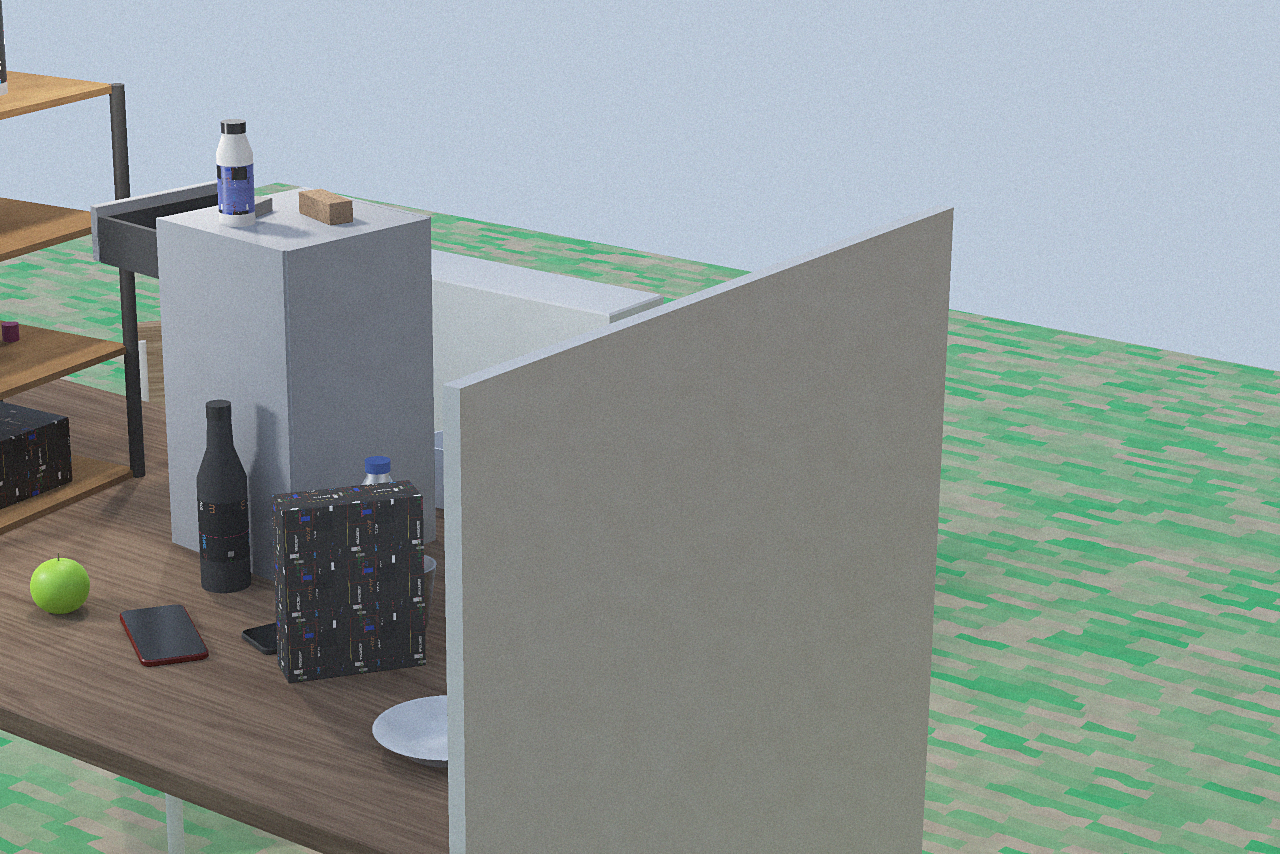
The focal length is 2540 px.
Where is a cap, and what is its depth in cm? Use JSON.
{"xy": [10, 331], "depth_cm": 341.7}
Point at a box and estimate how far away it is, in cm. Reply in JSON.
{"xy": [326, 206], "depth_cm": 307.3}
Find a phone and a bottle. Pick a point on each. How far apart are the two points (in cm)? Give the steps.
Phone: at (163, 635), depth ≈ 292.5 cm
Bottle: at (222, 507), depth ≈ 303.7 cm
Offset in the image plane ≈ 15.2 cm
Depth offset = 303.7 - 292.5 = 11.2 cm
Straight-line distance = sqrt(offset in the image plane^2 + depth offset^2) = sqrt(15.2^2 + 11.2^2) = 18.9 cm
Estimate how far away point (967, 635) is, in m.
5.35
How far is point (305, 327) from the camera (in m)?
3.00
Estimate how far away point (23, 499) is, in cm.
334.5
